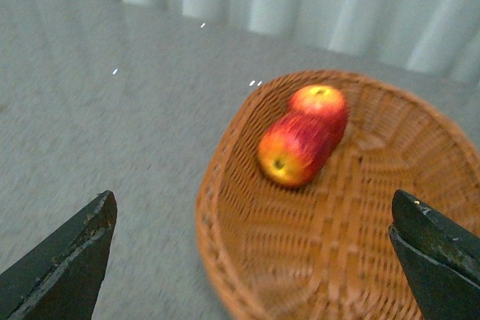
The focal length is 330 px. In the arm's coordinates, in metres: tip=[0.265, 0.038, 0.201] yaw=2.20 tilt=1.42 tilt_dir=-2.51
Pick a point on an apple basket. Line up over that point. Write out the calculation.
Apple basket: at (306, 251)
Spot straight below the gripper: below the picture
Error right in the picture ~ 0.078 m
Error up in the picture ~ 0.089 m
Picture right, in the arm's axes = (cos(yaw), sin(yaw)) = (cos(2.20), sin(2.20)) = (-0.589, 0.808)
Picture up, in the arm's axes = (-sin(yaw), cos(yaw)) = (-0.808, -0.589)
Move = error right * picture right + error up * picture up = 0.078 * (-0.589, 0.808) + 0.089 * (-0.808, -0.589) = (-0.118, 0.011) m
Goal = tip + move = (0.265, 0.038) + (-0.118, 0.011) = (0.147, 0.049) m
Distance to move = sqrt((-0.118)**2 + 0.011**2) = 0.119 m
Lined up before moving (within 0.02 m)? 0.119 >= 0.02, so no
